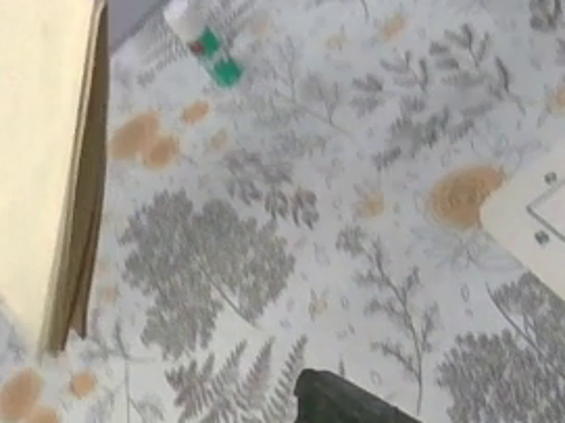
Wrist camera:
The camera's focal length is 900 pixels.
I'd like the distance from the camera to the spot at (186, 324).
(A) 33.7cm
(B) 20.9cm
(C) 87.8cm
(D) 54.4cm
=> (D) 54.4cm
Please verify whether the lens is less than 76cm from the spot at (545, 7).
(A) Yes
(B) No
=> (A) Yes
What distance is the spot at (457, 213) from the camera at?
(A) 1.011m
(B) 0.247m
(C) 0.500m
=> (C) 0.500m
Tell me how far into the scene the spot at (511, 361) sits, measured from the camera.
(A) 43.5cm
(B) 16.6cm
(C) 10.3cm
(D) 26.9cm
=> (A) 43.5cm
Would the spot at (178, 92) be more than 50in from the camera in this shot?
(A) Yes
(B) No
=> (B) No
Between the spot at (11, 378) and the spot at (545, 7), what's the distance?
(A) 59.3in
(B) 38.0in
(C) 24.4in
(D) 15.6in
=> (D) 15.6in
